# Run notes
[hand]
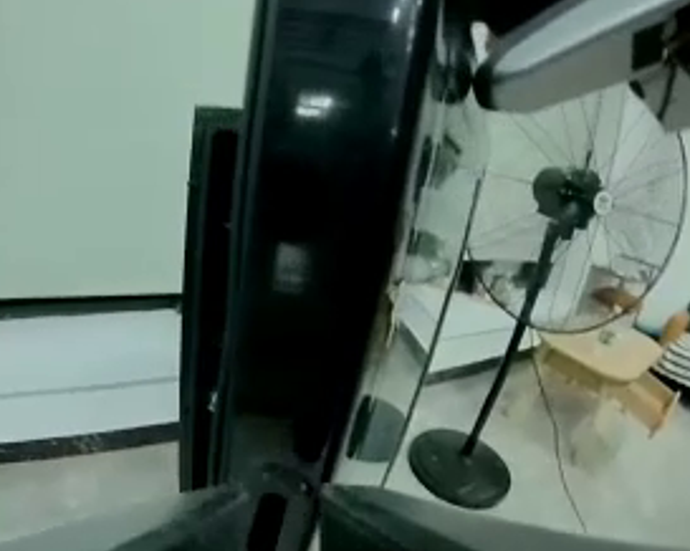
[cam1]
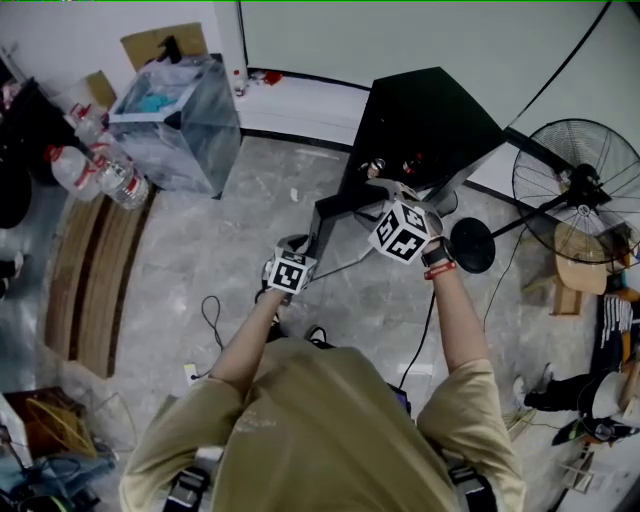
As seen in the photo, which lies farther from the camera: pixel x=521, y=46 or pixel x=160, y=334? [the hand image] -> Pixel x=160, y=334
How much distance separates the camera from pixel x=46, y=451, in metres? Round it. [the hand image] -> Around 0.9 m
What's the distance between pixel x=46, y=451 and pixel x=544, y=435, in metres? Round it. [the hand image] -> Around 2.2 m
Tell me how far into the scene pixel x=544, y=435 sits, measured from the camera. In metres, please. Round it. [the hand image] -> Around 1.8 m
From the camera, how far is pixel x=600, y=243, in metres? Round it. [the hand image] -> Around 2.4 m
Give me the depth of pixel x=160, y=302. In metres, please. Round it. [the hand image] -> Around 1.3 m
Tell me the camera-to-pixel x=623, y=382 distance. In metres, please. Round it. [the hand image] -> Around 1.5 m
